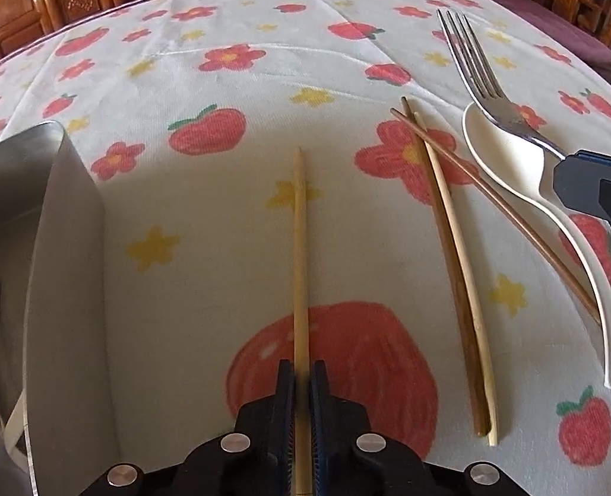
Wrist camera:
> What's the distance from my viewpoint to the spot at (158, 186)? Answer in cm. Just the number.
18.7
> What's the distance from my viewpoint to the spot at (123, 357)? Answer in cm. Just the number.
13.2
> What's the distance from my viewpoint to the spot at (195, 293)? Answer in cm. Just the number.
14.9
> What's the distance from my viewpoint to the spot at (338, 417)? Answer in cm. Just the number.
8.7
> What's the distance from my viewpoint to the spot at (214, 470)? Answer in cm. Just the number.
6.6
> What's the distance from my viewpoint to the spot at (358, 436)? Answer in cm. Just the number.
7.8
